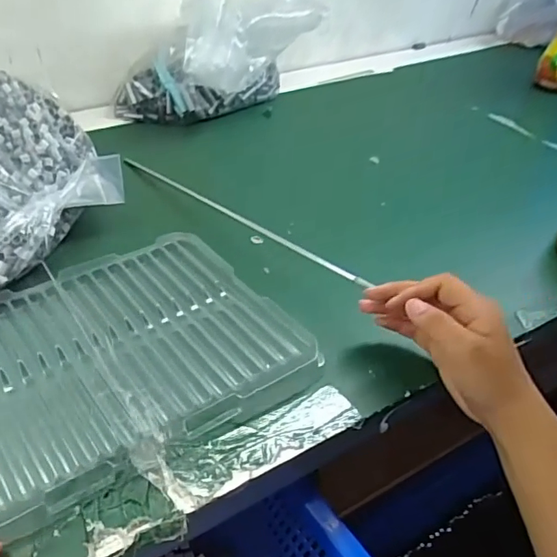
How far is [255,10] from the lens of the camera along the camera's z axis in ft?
2.237

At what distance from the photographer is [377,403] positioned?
385mm

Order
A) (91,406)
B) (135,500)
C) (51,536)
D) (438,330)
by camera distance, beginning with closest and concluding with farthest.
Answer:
(51,536), (135,500), (91,406), (438,330)

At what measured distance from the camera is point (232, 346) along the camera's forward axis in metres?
0.393

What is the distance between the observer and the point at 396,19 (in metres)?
0.993

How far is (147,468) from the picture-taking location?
304 mm

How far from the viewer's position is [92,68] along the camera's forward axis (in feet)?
2.272

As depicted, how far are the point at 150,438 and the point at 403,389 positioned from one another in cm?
19.5

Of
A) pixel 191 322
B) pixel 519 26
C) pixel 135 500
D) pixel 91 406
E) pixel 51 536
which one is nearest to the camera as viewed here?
pixel 51 536

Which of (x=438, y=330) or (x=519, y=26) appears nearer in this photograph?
(x=438, y=330)

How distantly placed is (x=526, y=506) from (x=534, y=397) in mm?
74

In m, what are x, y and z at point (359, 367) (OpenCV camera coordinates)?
(0.060, 0.072, 0.410)

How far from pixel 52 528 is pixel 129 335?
0.159m

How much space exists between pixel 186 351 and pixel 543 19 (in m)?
0.982

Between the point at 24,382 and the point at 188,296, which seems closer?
the point at 24,382

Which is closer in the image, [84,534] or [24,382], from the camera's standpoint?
[84,534]

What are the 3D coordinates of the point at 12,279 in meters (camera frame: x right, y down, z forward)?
(-0.230, 0.000, 0.411)

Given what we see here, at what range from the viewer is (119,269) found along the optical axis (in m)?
0.442

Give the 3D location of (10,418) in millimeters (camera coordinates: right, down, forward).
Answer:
(-182, 95, 311)

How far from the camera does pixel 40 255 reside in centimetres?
42.9

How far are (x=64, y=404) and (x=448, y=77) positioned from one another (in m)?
0.823

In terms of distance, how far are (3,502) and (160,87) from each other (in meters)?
0.568

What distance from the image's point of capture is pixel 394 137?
783mm
